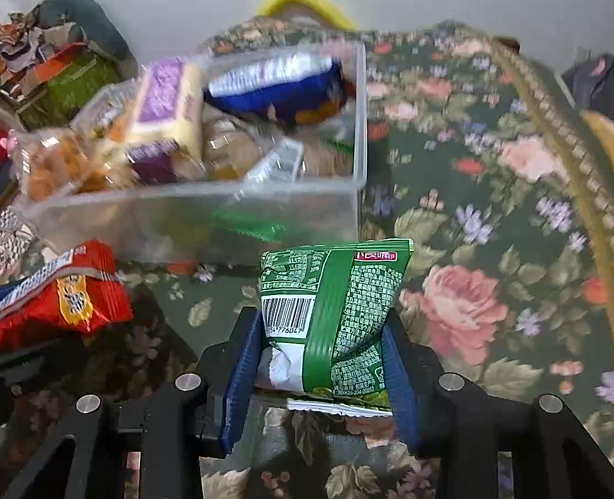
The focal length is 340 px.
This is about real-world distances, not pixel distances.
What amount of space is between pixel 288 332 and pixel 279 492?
8.6 centimetres

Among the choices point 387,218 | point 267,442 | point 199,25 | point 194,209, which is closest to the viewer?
point 267,442

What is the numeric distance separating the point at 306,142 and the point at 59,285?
0.149 m

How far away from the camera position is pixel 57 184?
176 millimetres

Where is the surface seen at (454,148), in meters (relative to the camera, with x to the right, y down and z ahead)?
(0.117, -0.080, 0.245)

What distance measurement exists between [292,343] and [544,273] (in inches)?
5.97

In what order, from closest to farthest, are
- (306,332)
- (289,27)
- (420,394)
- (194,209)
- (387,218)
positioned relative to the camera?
(420,394) < (306,332) < (194,209) < (387,218) < (289,27)

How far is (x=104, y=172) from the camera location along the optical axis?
0.205 meters

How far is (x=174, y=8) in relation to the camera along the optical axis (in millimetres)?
1161

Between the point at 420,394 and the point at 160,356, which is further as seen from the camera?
the point at 160,356

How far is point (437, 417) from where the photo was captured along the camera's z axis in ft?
0.223

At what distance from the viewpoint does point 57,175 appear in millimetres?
175

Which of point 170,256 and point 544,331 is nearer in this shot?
point 544,331

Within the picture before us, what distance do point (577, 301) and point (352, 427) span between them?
0.140m

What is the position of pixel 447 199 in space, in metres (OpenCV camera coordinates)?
(0.092, -0.032, 0.209)

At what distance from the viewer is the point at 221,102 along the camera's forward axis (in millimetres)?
211

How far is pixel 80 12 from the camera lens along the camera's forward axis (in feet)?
3.425

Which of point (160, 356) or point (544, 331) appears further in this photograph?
point (160, 356)

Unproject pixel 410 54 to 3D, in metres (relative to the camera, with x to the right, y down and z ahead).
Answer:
(0.146, -0.275, 0.411)

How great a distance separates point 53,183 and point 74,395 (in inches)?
5.33

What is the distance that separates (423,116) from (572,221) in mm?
178

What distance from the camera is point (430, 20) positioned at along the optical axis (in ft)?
3.502

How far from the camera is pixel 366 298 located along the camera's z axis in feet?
0.356
